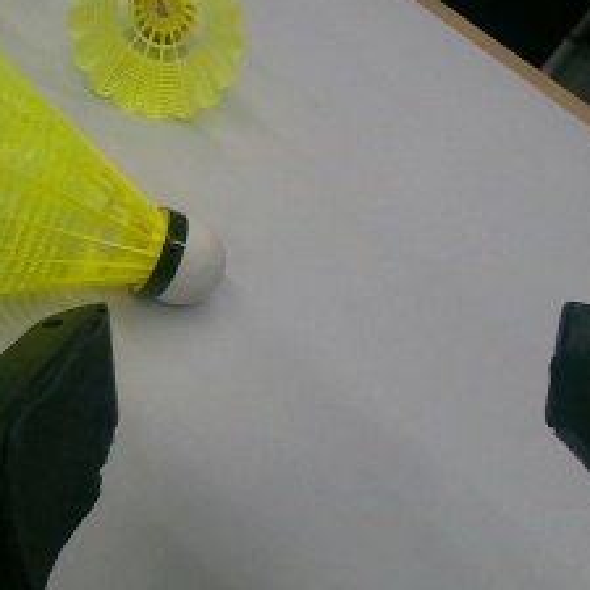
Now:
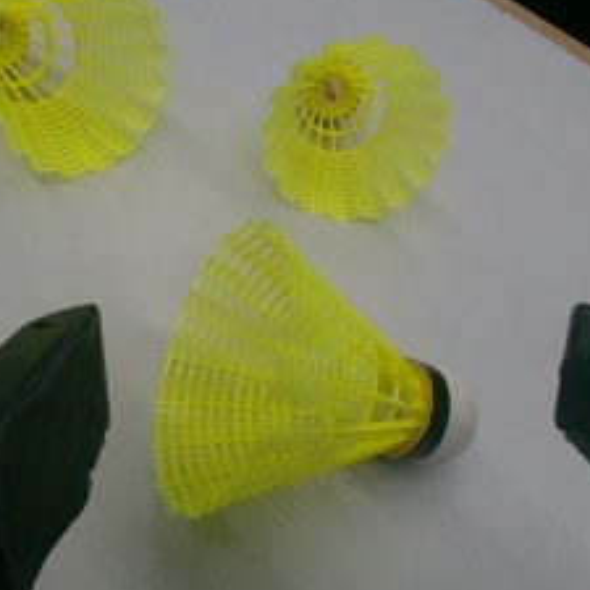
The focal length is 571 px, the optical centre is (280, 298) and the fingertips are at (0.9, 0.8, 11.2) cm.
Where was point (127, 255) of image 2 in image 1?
out of view
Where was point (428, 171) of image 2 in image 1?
[232, 72]
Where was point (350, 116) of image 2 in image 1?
[181, 33]
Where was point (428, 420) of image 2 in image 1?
[161, 249]
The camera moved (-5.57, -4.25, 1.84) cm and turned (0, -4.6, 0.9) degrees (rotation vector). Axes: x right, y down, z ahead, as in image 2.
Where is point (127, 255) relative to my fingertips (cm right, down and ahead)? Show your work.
Same point in image 1: out of view, so can't triangulate
Depth ≈ 17.6 cm
Right of the camera = (x − centre x) × depth / focal length = (127 − 280) × 17.6 / 571 = -4.7 cm
Down from the camera = (y − centre y) × depth / focal length = (255 − 298) × 17.6 / 571 = -1.3 cm
From the fingertips = (right, down, depth) − fingertips = (-4.7, -1.3, 17.6) − (0.9, 0.8, 11.2) = (-5.6, -2.1, 6.4) cm
Is that point where the fingertips would close? no
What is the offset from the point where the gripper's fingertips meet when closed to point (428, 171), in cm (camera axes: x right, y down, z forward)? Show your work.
Same point in image 1: (232, 72)
Lens distortion: small
With the camera's turn undone = (232, 72) rotated by (0, 4.6, -0.9) degrees = (274, 73)
Shift in x = 274 − 428 = -154 px
Pixels from centre = 274 − 280 = -6 px
Depth = (focal length × move right − pixels from centre × move ahead) / shift = (571 × (-5.57) − (-6) × 1.84) / (-154) = (-3180.47 − (-11.04)) / (-154) = -3169.43 / (-154) = 20.6 cm
Right of the camera = (x − centre x) × depth / focal length = (428 − 280) × 20.6 / 571 = 5.3 cm
Down from the camera = (y − centre y) × depth / focal length = (171 − 298) × 20.6 / 571 = -4.6 cm
From the fingertips = (right, down, depth) − fingertips = (5.3, -4.6, 20.6) − (0.9, 0.8, 11.2) = (4.4, -5.4, 9.4) cm
Is that point where the fingertips would close? no
